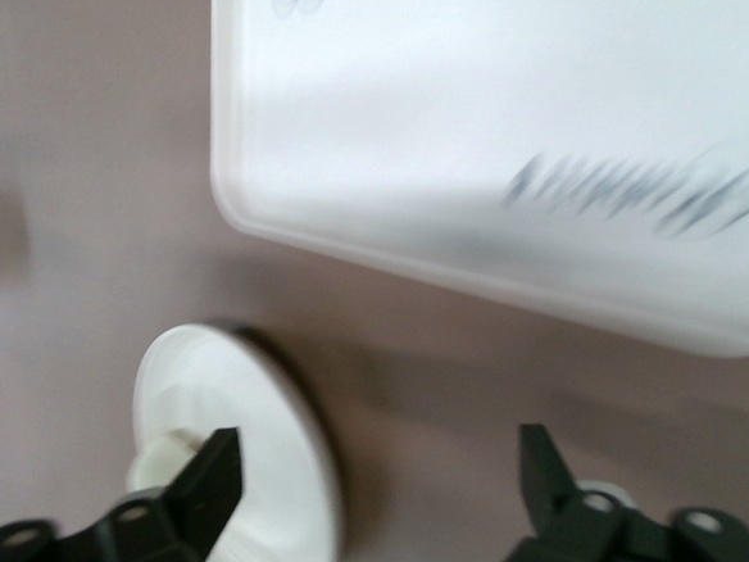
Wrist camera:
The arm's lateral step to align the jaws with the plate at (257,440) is 0.08 m left.
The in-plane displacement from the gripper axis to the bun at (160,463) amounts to 0.16 m left and 0.11 m down.
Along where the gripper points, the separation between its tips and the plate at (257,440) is 0.13 m.
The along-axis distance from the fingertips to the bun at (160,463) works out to 0.17 m.
